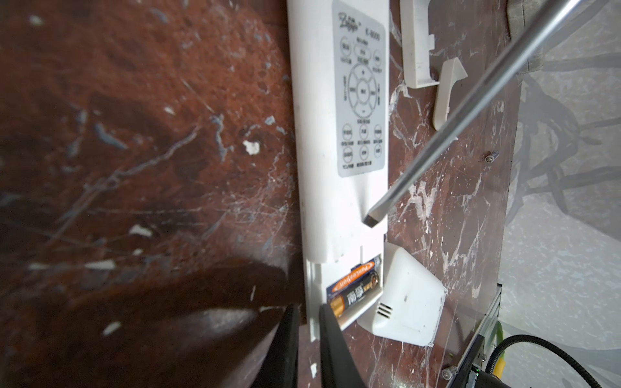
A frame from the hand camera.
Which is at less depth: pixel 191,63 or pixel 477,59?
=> pixel 191,63
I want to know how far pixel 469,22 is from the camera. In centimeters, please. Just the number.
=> 21.9
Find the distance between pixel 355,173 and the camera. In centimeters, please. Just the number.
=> 9.4
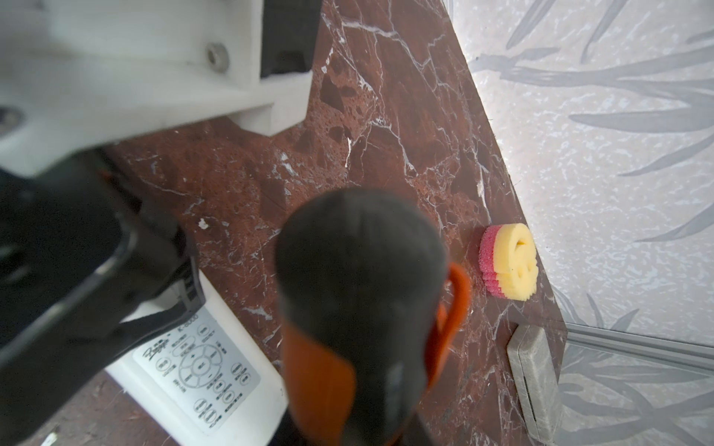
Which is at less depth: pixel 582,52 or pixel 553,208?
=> pixel 582,52
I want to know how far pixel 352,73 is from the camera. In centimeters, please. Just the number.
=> 24.1
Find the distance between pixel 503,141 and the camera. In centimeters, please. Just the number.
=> 45.2
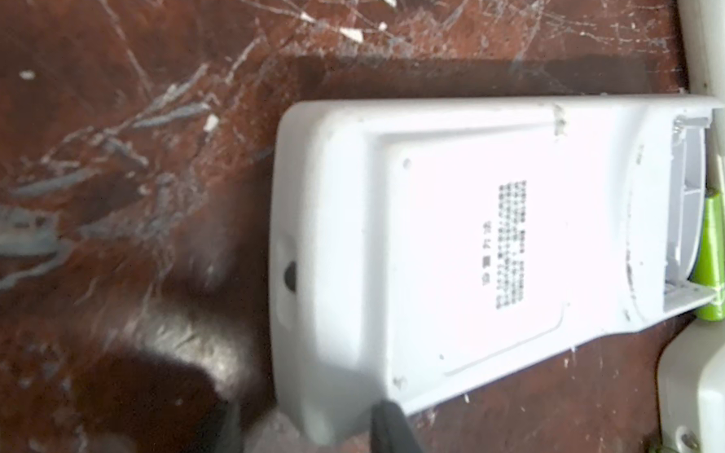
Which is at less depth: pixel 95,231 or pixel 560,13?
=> pixel 95,231
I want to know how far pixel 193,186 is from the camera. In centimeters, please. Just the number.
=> 8.9
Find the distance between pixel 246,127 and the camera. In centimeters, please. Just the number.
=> 9.3
